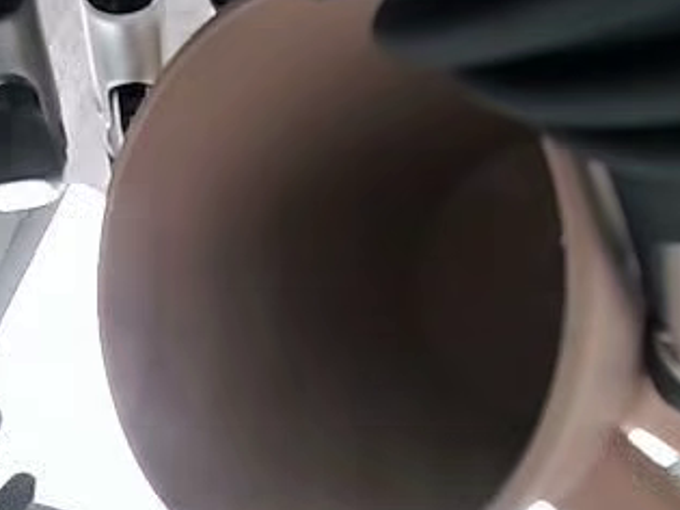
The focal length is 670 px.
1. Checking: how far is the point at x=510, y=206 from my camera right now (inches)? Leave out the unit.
5.9
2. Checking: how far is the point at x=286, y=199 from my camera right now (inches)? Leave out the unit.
5.4
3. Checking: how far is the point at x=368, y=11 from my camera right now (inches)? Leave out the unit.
4.0
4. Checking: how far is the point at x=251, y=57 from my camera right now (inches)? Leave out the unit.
4.3
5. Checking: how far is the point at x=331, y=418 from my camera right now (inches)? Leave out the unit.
5.4
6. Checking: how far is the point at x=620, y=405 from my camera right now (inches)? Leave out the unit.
3.9
